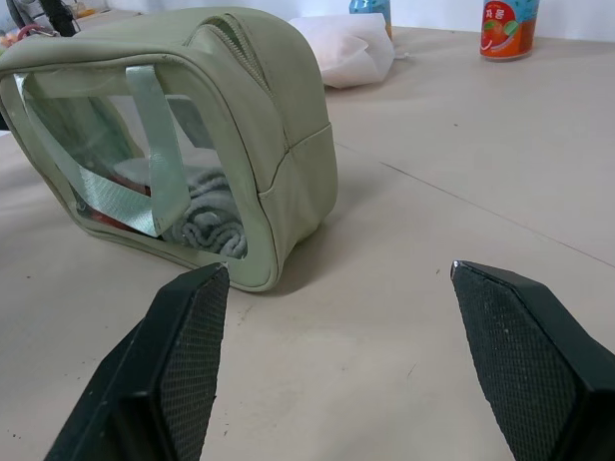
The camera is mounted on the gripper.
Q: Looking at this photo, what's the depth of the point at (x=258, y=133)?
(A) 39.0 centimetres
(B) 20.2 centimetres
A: (B) 20.2 centimetres
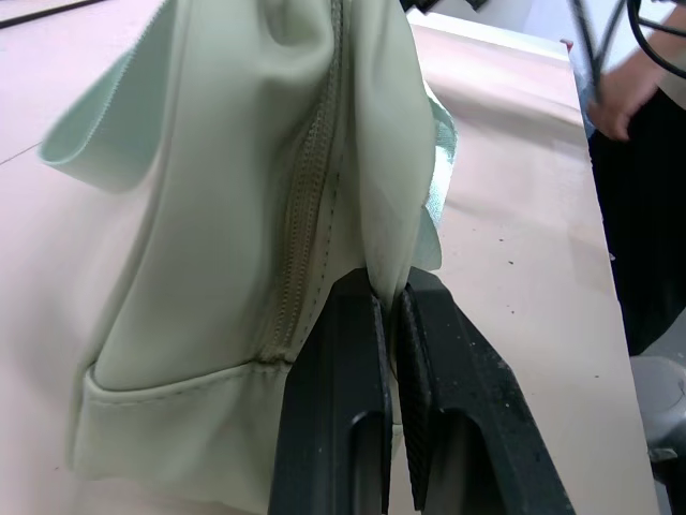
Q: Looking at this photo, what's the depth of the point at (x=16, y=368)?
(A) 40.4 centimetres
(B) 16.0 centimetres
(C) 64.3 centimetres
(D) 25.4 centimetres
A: (B) 16.0 centimetres
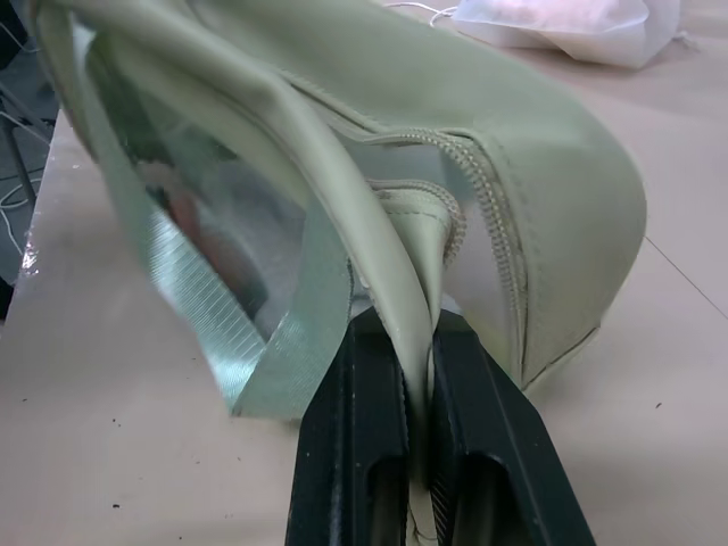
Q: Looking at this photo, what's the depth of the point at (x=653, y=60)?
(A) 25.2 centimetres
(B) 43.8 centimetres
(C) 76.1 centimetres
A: (B) 43.8 centimetres
